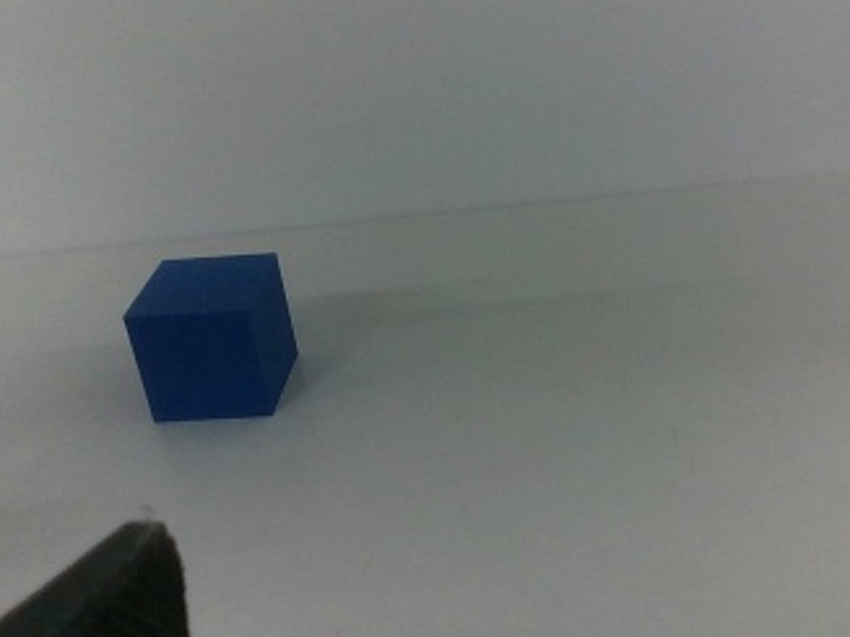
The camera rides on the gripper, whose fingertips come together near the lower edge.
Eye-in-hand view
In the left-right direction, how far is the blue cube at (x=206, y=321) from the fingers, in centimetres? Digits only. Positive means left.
11.6

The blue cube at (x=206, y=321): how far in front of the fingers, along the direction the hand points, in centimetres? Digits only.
33.1

